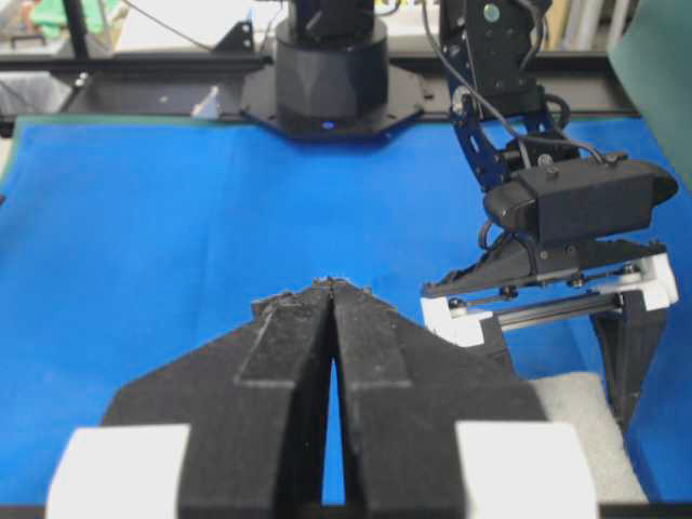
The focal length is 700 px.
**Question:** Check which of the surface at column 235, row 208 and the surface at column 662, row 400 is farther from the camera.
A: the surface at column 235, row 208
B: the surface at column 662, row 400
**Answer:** A

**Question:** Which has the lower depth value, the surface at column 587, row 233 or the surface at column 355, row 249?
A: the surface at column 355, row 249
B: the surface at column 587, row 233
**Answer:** B

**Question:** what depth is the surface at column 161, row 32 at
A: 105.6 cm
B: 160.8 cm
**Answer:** A

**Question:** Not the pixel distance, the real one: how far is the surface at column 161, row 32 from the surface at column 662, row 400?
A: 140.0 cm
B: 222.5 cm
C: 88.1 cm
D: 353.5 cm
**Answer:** C

